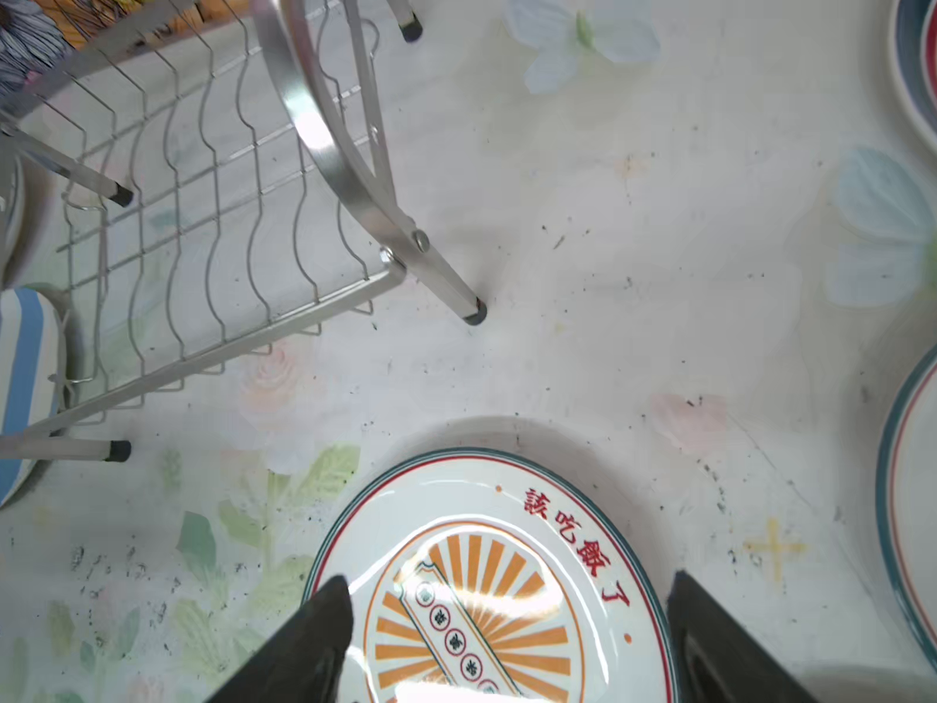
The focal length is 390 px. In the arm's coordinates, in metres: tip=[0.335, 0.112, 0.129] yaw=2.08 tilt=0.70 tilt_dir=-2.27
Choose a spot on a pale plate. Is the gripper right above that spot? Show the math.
Pale plate: at (506, 599)
Where the gripper would land: (574, 515)
Offset right in the picture ~ -0.041 m
Offset up in the picture ~ -0.045 m
Picture right, in the arm's axes = (cos(yaw), sin(yaw)) = (cos(2.08), sin(2.08)) = (-0.487, 0.873)
Picture up, in the arm's axes = (-sin(yaw), cos(yaw)) = (-0.873, -0.487)
Move = offset right * picture right + offset up * picture up = -0.041 * (-0.487, 0.873) + (-0.045) * (-0.873, -0.487) = (0.059, -0.014) m
New position = tip + move = (0.335, 0.112) + (0.059, -0.014) = (0.394, 0.098) m
Distance to move = sqrt(0.059**2 + (-0.014)**2) = 0.061 m
Lined up (within 0.02 m)? 0.061 >= 0.02, so no
